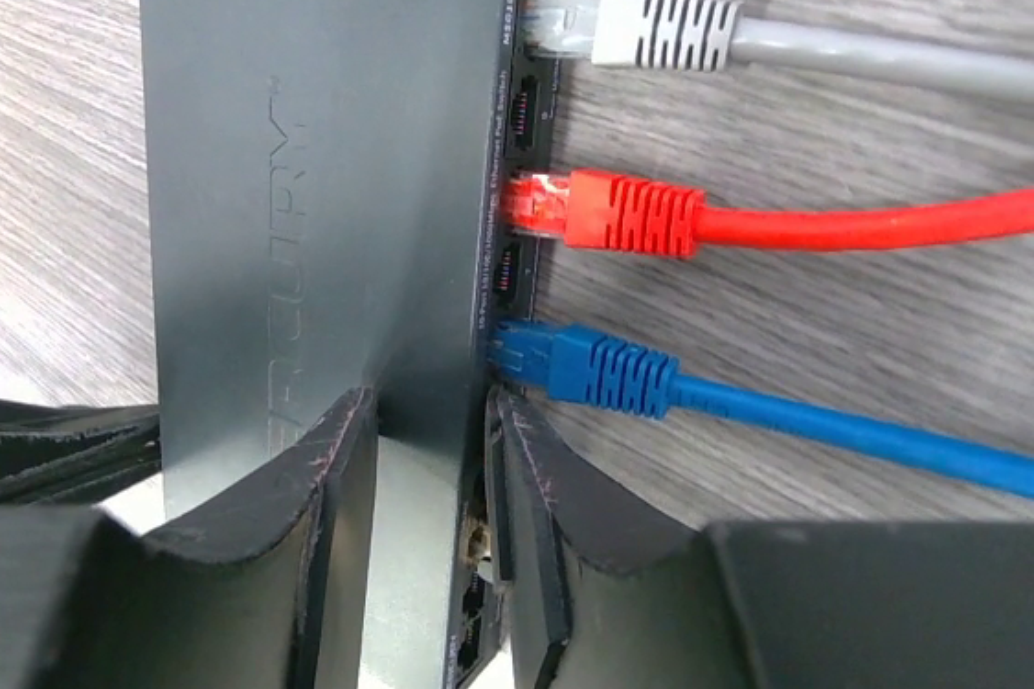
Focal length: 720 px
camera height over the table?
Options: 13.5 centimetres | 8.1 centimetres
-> 13.5 centimetres
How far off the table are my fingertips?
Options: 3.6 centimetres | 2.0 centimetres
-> 2.0 centimetres
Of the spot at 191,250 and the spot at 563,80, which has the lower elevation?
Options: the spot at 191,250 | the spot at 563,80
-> the spot at 563,80
